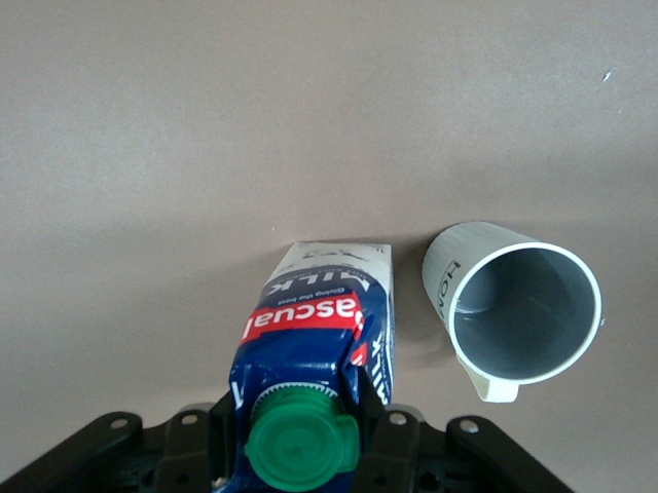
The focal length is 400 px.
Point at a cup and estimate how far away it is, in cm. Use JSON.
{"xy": [515, 298], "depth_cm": 29.4}
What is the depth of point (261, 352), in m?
0.131
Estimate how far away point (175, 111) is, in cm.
29.2
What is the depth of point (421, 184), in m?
0.298
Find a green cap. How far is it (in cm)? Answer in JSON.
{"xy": [302, 442], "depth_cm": 11.9}
